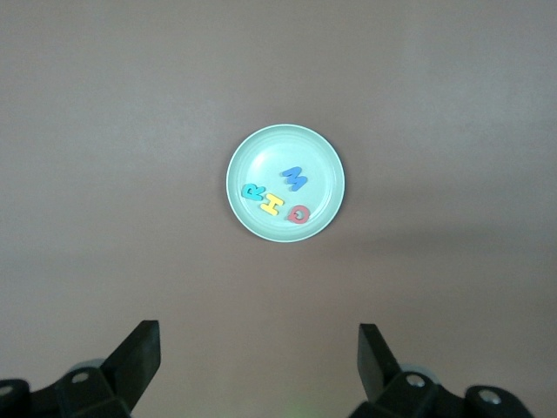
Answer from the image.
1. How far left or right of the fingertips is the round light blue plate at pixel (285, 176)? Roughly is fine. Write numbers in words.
sixteen millimetres to the right
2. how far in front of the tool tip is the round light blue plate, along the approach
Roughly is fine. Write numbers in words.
four hundred thirty-one millimetres
